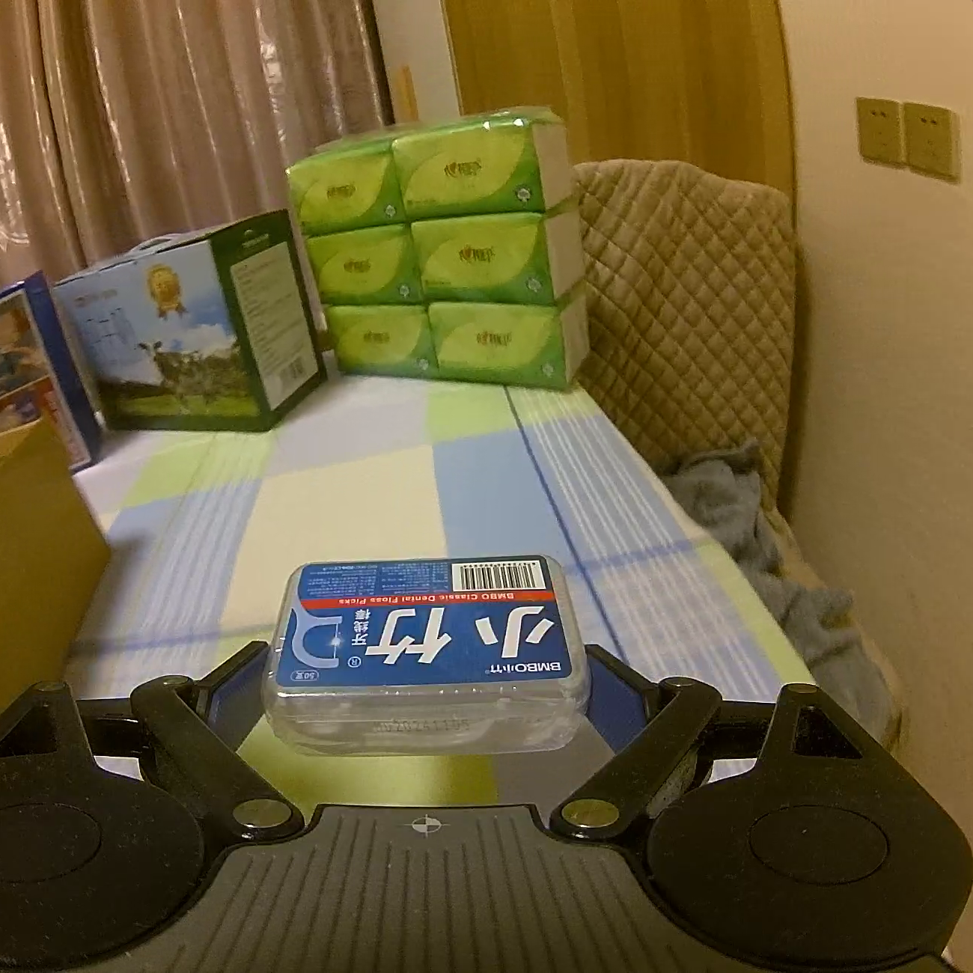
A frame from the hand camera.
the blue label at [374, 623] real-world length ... 66 mm
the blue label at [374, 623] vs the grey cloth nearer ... The blue label
